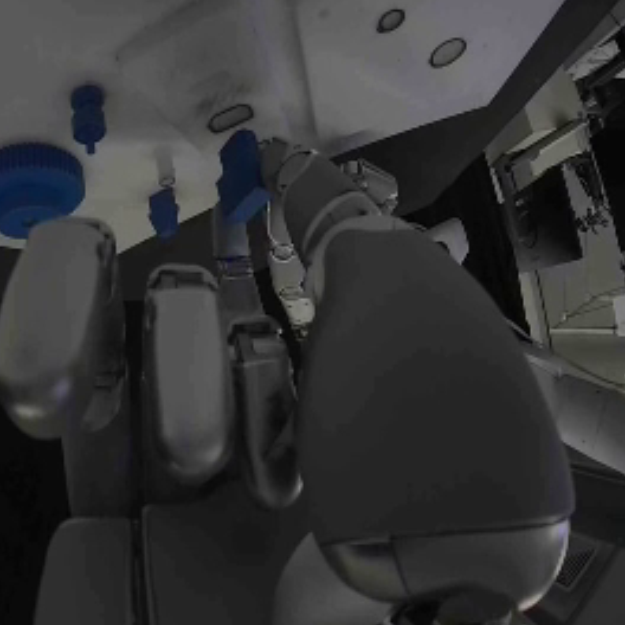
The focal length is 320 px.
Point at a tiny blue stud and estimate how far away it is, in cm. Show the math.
Pixel: (88, 126)
Edge pixels: (88, 86), (88, 152)
Size in the image = 152 - 86 = 66 px
True size ≈ 2.2 cm
Depth = focal length × true size / size in the image = 320 × 2.2 / 66 = 10.7 cm
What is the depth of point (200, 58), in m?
0.106
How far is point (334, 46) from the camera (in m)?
0.125
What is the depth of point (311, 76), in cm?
14.1
